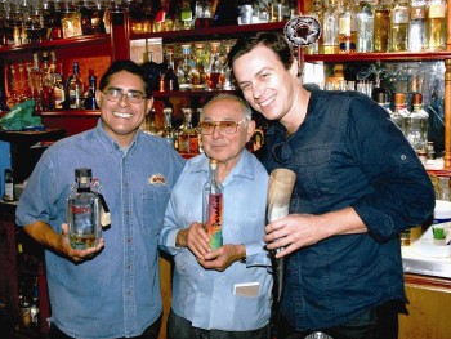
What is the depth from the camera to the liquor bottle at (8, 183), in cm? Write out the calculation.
Edge pixels: (9, 168), (8, 201)
Physical size parallel to the image plane ≈ 26.5 cm
Size in the image = √((9 - 8)² + (201 - 168)²) = 33 px
Focal length ≈ 440 px
Depth = focal length × physical size / size in the image = 440 × 26.5 / 33 = 353.3 cm
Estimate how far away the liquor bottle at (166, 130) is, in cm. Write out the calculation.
Edge pixels: (169, 107), (174, 147)
Physical size parallel to the image plane ≈ 33.9 cm
Size in the image = √((174 - 169)² + (147 - 107)²) = 40 px
Depth = focal length × physical size / size in the image = 440 × 33.9 / 40 = 372.9 cm
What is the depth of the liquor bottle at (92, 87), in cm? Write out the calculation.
Edge pixels: (90, 69), (90, 109)
Physical size parallel to the image plane ≈ 37.2 cm
Size in the image = 109 - 69 = 40 px
Depth = focal length × physical size / size in the image = 440 × 37.2 / 40 = 409.2 cm
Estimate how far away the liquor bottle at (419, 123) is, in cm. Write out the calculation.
Edge pixels: (420, 93), (415, 151)
Physical size parallel to the image plane ≈ 37.5 cm
Size in the image = √((420 - 415)² + (151 - 93)²) = 58 px
Depth = focal length × physical size / size in the image = 440 × 37.5 / 58 = 284.5 cm
